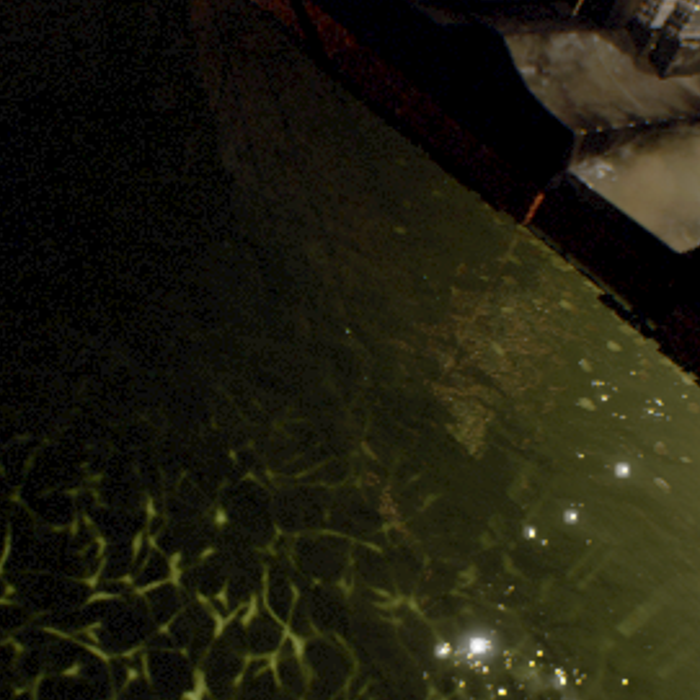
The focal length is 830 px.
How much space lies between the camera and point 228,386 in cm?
1174

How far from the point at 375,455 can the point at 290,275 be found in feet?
10.9

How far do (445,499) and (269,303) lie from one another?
4.11 metres

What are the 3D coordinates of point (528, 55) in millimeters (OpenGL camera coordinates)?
(1765, 2971, -9250)

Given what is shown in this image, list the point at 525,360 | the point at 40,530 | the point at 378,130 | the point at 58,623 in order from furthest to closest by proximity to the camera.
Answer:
1. the point at 378,130
2. the point at 525,360
3. the point at 40,530
4. the point at 58,623

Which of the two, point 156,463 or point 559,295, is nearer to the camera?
point 559,295

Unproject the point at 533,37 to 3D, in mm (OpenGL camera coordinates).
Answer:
(1838, 3194, -9388)

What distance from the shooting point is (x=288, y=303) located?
1271 centimetres

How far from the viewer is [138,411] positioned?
36.6ft

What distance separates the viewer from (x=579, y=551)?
9.79 meters

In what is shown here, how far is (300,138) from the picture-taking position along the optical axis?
11970mm

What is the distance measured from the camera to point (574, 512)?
972 centimetres

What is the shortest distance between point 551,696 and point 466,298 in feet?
15.4

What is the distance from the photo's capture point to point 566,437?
985 cm

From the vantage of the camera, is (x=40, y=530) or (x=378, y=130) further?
(x=378, y=130)

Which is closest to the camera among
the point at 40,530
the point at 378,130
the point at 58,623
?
the point at 58,623

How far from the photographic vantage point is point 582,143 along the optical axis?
8.91 m

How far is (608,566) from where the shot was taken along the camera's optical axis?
953 cm

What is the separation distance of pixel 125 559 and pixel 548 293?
5.76 m

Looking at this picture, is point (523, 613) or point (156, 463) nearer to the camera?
point (523, 613)

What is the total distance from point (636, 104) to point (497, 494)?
4.70 m

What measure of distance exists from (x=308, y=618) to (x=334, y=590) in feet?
1.61

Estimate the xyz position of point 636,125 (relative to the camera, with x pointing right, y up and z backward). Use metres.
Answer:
(2.90, 2.26, -9.36)
